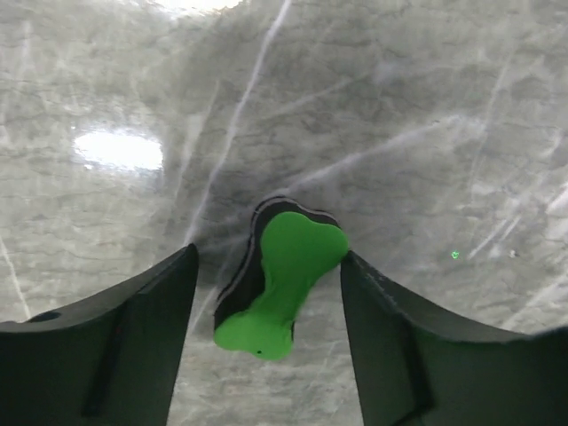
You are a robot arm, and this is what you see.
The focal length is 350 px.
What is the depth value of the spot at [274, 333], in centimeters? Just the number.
15.1

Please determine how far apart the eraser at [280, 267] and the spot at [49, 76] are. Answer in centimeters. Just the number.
10.6

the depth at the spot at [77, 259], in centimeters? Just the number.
14.9

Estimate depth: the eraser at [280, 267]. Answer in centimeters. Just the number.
13.5

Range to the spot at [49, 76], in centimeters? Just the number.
11.8

